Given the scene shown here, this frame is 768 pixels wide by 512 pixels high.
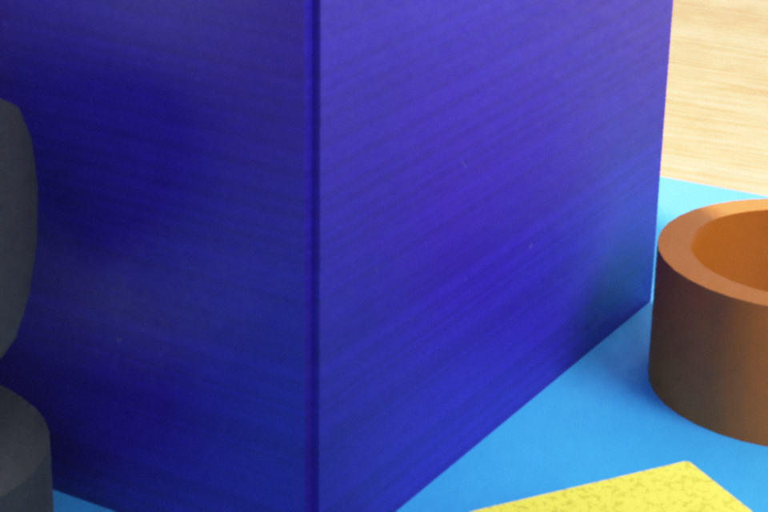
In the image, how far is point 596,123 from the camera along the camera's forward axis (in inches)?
25.22

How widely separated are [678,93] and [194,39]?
2.797 m

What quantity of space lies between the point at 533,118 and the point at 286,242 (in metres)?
0.123

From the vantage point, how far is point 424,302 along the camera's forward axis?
56.2 centimetres

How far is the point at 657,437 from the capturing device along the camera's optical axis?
2.038 feet

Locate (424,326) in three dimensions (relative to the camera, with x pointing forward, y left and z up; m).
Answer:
(0.565, -0.012, -0.020)

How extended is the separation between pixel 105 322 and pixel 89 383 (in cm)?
2.2

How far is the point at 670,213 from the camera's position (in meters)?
0.801

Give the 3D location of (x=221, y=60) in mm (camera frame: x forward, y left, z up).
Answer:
(497, 41, 50)

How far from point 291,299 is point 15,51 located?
105 millimetres

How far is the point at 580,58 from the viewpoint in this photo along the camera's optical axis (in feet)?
2.029

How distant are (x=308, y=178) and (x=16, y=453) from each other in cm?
11.5

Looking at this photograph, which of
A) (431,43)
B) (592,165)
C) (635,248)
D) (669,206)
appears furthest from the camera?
(669,206)

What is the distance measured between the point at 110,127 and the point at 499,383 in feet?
0.537

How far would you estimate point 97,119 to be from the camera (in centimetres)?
52.6

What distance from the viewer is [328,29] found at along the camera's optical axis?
48.5cm

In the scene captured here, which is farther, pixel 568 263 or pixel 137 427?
pixel 568 263

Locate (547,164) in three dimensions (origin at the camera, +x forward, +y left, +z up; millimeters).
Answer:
(615, -52, 29)

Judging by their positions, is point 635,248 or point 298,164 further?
point 635,248

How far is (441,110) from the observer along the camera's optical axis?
0.545m

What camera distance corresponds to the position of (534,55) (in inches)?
23.19

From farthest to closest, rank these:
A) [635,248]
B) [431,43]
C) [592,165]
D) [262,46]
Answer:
[635,248] > [592,165] > [431,43] > [262,46]
